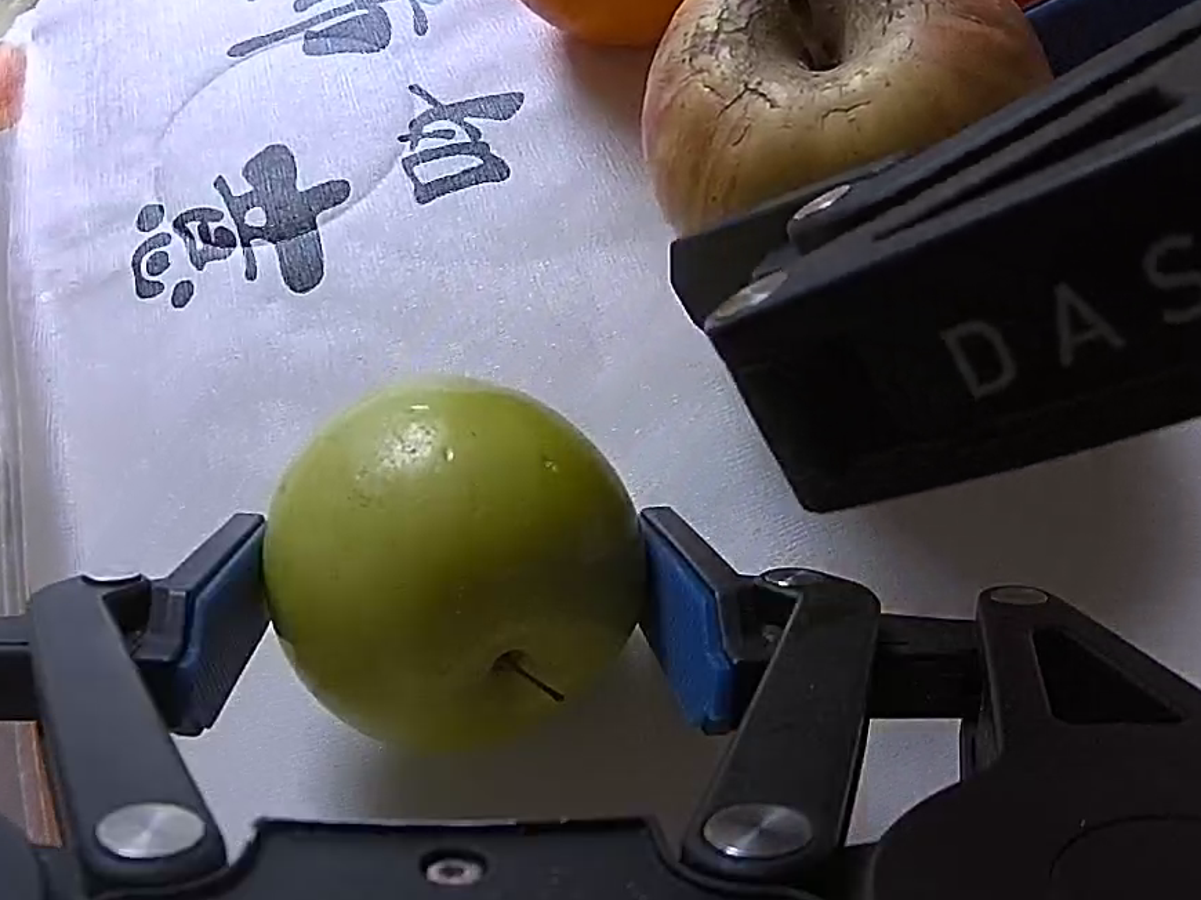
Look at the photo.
<question>Determine the physical width of the green apple at 453,543. (in mm) Roughly is fine. Write numbers in words.</question>
<answer>Forty-nine millimetres.</answer>
<question>Which is the more distant of the green apple at 453,543 and the large russet apple at 835,44?</question>
<answer>The large russet apple.</answer>
